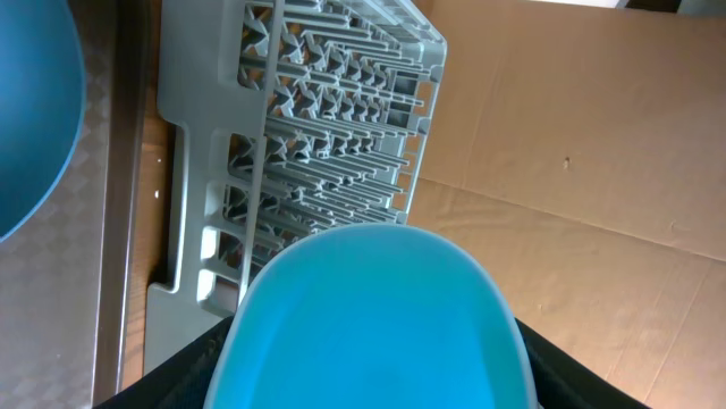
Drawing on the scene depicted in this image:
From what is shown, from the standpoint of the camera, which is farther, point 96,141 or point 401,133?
point 401,133

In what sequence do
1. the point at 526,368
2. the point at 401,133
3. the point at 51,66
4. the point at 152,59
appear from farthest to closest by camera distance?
the point at 401,133, the point at 152,59, the point at 51,66, the point at 526,368

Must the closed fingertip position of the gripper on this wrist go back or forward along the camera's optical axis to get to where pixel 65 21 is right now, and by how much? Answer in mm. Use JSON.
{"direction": "forward", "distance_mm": 85}

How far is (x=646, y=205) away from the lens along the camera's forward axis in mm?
721

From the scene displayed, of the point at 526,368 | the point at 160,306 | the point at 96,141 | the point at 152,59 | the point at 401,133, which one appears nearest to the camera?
the point at 526,368

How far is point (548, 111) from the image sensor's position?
76.1cm

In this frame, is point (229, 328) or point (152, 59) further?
point (152, 59)

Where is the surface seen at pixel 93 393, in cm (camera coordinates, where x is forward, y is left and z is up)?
(31.3, 23.4, -16.2)

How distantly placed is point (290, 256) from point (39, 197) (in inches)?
7.42

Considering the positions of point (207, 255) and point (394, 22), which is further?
point (394, 22)

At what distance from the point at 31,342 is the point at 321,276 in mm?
293

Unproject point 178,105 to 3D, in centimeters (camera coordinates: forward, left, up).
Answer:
(28.4, 14.5, 7.8)

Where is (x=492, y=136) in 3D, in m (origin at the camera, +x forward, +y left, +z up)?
(0.809, -0.279, 0.150)

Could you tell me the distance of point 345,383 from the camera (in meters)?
0.077

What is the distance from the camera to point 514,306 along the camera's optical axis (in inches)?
33.16

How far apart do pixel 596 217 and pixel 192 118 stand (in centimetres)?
77.9

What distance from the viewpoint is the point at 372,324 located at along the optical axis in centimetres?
8.2

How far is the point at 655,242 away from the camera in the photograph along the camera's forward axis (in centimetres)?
72.5

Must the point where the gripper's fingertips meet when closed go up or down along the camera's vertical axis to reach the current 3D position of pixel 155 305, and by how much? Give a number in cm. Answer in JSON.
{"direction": "down", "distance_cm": 5.8}

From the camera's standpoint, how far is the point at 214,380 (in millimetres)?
76

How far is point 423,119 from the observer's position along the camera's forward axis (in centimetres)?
68.7

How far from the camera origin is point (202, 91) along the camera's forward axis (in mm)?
274

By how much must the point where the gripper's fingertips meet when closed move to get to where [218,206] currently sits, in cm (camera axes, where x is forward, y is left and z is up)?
(20.4, 11.9, 3.3)

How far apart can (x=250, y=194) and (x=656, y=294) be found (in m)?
0.837

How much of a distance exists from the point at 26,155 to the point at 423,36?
1.773 feet

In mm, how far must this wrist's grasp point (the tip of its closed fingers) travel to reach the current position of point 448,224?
804

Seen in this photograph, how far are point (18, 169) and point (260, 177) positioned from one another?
13.4 cm
